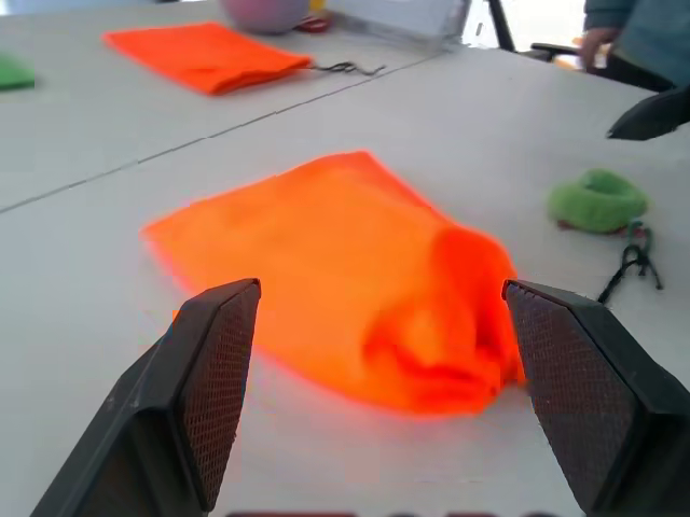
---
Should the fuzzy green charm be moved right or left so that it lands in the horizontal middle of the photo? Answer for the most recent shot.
left
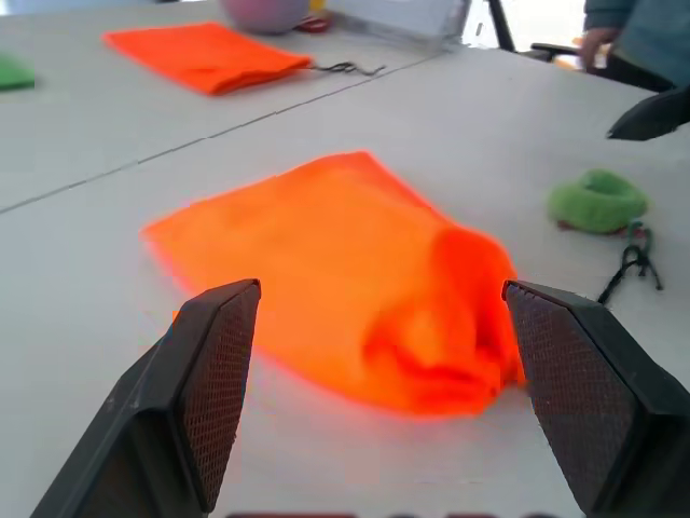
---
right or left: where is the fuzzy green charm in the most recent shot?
right
